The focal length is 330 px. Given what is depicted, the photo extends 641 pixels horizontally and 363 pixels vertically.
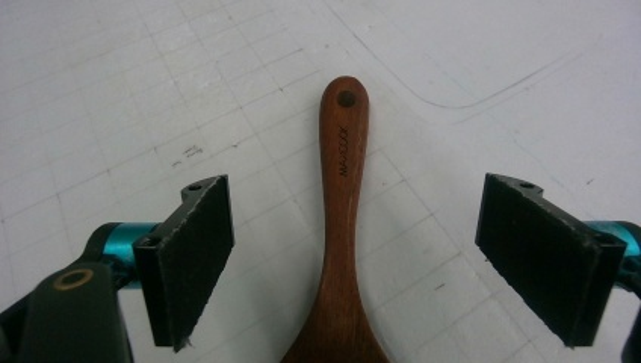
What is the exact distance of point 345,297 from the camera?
0.122 metres

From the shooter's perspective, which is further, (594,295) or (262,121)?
(262,121)

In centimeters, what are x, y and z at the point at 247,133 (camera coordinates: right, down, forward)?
(-3.6, -2.3, 16.4)

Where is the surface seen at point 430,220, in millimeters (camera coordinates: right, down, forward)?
(48, 17, 142)

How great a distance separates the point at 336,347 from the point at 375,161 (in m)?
0.082

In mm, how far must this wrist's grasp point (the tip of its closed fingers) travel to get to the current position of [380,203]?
39

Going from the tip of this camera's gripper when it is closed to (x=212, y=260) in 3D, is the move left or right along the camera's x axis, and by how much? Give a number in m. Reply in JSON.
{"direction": "left", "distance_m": 0.037}

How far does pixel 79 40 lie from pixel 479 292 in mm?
254

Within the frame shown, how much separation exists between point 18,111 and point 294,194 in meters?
0.158

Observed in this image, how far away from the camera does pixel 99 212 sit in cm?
14.8

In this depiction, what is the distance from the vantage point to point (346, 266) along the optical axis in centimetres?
12.7

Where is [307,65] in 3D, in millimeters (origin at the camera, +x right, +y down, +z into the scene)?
(-7, -64, 183)

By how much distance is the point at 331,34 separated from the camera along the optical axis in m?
0.193

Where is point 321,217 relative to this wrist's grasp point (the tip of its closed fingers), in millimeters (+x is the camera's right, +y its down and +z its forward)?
(-8, 9, 32)

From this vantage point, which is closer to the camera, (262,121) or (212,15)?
(262,121)

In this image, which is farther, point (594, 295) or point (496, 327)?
point (496, 327)

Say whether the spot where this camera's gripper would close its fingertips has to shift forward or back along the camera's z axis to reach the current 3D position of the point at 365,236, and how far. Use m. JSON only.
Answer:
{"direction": "forward", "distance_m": 0.028}

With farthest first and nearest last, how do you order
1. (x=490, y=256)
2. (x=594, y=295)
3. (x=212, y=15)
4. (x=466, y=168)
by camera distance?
(x=212, y=15) → (x=466, y=168) → (x=490, y=256) → (x=594, y=295)

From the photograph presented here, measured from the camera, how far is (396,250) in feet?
0.450

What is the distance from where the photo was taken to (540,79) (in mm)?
175

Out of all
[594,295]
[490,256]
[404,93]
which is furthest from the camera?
[404,93]

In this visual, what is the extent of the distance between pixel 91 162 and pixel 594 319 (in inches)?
7.69

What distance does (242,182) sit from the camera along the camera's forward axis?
15.3cm

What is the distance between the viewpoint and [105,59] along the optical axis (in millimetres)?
189

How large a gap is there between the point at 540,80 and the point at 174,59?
20.2 cm

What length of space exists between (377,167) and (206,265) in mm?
95

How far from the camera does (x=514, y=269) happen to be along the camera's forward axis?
8.4 centimetres
